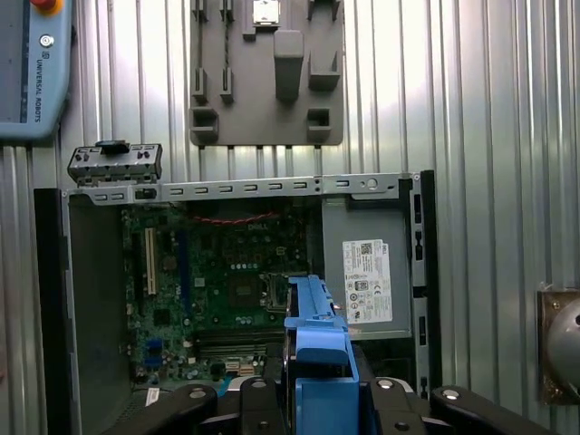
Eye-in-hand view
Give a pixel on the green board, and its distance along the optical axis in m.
[208, 289], 0.47 m
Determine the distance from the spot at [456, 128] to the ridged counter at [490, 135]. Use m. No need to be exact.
0.05
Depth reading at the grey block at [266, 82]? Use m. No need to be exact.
0.48
